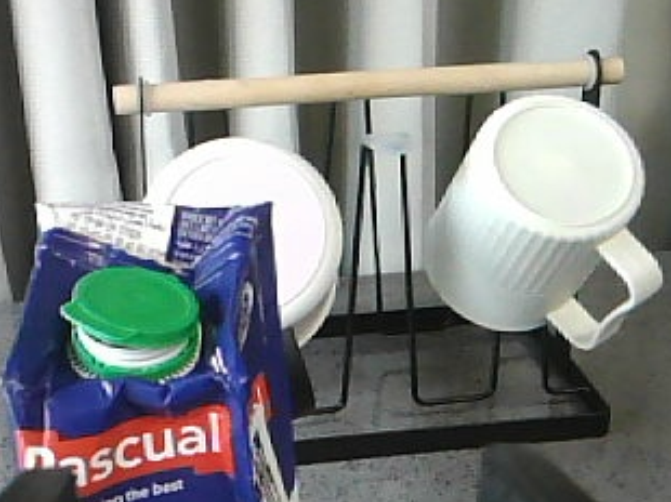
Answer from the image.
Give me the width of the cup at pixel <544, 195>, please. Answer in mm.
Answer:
97
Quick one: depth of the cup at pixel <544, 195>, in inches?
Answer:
17.7
